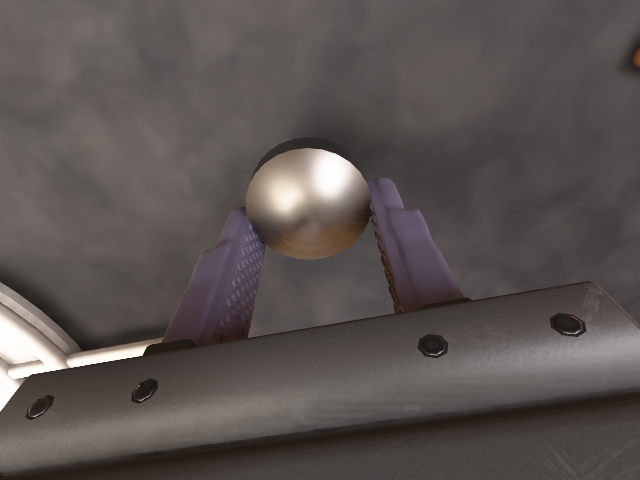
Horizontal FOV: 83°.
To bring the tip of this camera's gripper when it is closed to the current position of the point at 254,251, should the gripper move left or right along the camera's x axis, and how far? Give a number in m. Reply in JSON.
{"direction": "left", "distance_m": 0.023}

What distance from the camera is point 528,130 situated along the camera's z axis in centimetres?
16.5

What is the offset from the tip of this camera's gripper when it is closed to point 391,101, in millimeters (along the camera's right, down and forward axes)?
(34, -49, 5)

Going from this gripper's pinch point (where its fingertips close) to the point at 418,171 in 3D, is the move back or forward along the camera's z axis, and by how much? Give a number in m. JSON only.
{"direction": "forward", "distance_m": 0.023}

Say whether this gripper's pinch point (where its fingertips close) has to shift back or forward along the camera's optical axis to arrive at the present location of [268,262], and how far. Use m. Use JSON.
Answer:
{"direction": "forward", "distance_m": 0.052}

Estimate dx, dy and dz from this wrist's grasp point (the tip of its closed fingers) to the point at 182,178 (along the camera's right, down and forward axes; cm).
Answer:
(-6.4, -1.9, 2.3)

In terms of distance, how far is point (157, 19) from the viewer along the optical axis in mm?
139

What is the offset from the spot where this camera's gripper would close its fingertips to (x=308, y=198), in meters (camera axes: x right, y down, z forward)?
(-0.001, -0.003, -0.027)

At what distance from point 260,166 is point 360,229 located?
4.5 cm

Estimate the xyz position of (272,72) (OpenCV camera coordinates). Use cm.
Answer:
(-2.0, -7.0, 15.0)

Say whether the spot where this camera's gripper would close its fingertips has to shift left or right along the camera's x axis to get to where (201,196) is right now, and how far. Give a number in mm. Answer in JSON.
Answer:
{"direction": "left", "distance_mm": 57}

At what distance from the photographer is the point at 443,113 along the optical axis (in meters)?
0.160

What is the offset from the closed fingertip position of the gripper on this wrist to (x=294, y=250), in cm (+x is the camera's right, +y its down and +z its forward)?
(-0.7, 1.5, -1.1)

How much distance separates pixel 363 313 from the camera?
8.97 inches

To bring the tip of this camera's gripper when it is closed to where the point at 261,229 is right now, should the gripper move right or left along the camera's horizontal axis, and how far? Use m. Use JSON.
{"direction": "left", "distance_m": 0.020}

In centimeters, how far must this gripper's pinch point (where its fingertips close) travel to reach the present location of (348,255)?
5.7

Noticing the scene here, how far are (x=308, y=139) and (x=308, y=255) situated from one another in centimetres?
4.5

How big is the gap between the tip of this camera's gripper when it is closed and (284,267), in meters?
0.063

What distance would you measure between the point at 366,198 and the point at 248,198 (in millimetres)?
44

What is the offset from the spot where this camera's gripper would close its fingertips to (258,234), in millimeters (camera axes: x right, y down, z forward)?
(-22, 9, -10)
